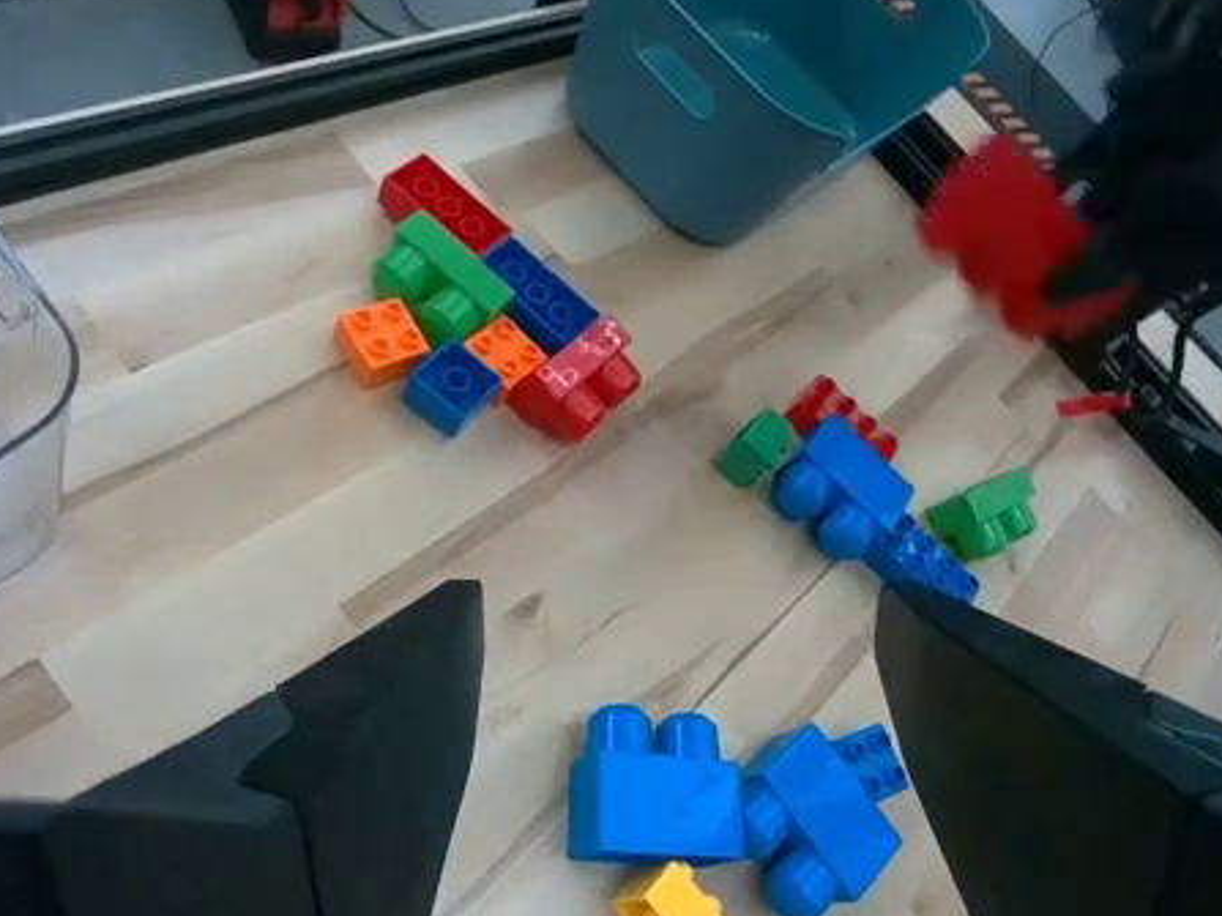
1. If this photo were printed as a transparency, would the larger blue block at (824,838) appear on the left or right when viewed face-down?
Left.
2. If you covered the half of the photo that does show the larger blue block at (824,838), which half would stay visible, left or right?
Left.
